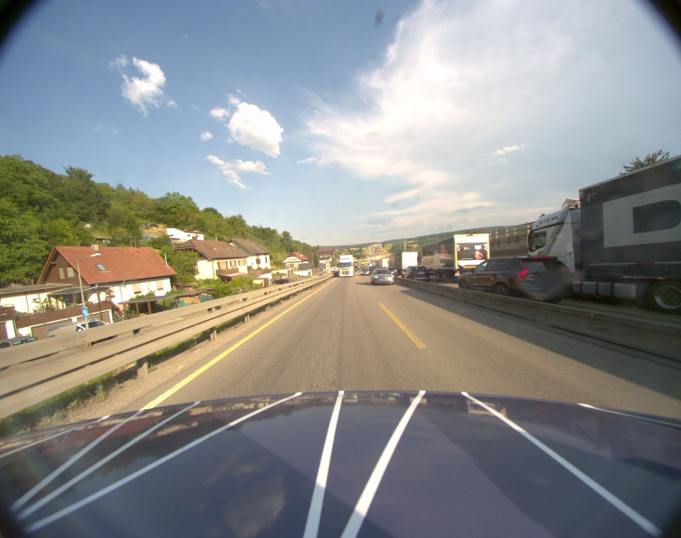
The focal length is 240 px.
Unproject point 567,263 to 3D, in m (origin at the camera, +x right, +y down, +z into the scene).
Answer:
(7.24, -0.27, 7.66)

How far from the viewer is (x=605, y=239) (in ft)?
25.4

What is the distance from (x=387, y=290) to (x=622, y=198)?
11.2 metres

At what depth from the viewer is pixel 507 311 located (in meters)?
7.05

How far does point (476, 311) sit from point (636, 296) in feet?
13.7

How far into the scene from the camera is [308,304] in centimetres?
1153

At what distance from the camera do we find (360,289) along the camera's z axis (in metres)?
18.5

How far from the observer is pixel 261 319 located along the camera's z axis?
8622mm

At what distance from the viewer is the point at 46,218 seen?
37467mm

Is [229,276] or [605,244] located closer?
[605,244]

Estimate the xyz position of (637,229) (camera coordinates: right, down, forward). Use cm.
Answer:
(850, -120, 688)

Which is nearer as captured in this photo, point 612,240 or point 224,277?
point 612,240

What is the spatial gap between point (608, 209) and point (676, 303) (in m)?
3.13

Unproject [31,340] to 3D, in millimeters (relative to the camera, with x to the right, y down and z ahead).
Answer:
(-23486, 5223, 18079)

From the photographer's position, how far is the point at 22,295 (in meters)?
24.3

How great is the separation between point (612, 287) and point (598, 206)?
105 inches

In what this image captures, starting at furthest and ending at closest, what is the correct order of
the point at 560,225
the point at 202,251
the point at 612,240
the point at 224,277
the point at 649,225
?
the point at 224,277 > the point at 202,251 > the point at 560,225 > the point at 612,240 > the point at 649,225

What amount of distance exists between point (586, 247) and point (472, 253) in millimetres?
9638

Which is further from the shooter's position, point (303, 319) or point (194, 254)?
point (194, 254)

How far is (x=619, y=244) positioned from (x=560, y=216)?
8.23 feet

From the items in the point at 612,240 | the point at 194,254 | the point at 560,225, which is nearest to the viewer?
the point at 612,240

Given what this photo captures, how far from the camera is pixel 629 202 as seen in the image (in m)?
7.05

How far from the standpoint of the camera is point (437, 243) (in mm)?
21969
